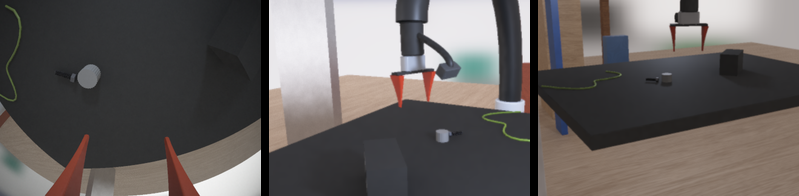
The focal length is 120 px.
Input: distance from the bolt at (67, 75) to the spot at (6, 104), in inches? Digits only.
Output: 10.1
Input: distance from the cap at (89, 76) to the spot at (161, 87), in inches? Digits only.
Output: 4.2
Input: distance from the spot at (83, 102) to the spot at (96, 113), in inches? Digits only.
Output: 1.2
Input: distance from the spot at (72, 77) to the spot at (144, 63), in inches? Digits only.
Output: 4.1
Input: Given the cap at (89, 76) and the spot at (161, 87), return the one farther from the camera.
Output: spot at (161, 87)
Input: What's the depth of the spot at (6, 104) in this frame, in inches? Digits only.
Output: 7.8
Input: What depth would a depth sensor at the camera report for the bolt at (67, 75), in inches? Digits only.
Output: 6.2
